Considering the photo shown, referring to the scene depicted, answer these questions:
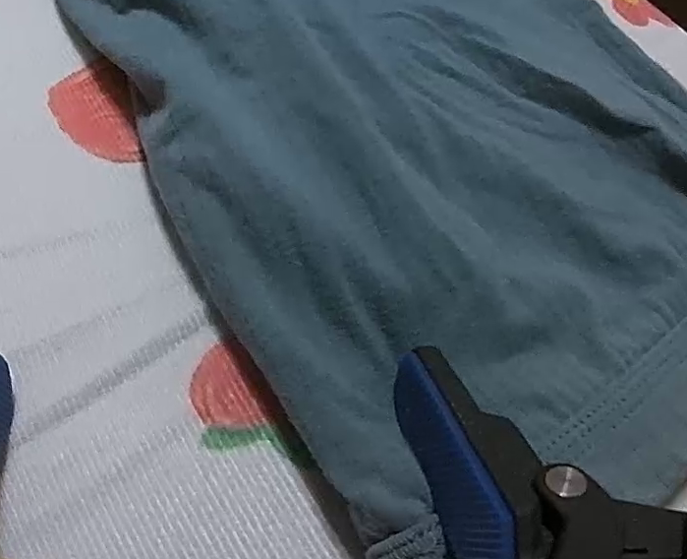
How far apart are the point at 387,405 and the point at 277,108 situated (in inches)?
2.96

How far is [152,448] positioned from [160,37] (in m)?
0.110

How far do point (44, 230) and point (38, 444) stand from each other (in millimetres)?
52

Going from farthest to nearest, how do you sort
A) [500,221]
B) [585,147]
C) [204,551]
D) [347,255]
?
[585,147]
[500,221]
[347,255]
[204,551]

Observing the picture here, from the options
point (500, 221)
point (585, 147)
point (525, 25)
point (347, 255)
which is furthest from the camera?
point (525, 25)

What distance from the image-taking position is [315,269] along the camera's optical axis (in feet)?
0.411

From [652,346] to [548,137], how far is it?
0.223ft

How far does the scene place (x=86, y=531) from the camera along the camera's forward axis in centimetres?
9.7

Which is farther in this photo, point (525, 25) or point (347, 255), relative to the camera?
point (525, 25)

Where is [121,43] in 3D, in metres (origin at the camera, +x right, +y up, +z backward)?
(-0.060, 0.065, -0.152)

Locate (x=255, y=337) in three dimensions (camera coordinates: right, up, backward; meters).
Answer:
(-0.017, -0.011, -0.119)

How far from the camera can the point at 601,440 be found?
122mm

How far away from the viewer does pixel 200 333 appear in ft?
0.409

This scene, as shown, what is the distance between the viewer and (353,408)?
0.375 ft

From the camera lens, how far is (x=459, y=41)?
18.5cm

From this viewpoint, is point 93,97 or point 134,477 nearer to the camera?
point 134,477

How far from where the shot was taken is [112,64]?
16.4cm

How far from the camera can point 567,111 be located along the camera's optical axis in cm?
17.7

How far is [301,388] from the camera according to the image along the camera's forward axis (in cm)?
11.5

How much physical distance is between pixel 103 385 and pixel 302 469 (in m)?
0.043

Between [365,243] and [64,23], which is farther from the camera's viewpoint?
[64,23]

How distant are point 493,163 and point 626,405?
0.070 meters

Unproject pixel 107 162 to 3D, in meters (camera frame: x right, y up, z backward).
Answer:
(-0.059, 0.029, -0.144)
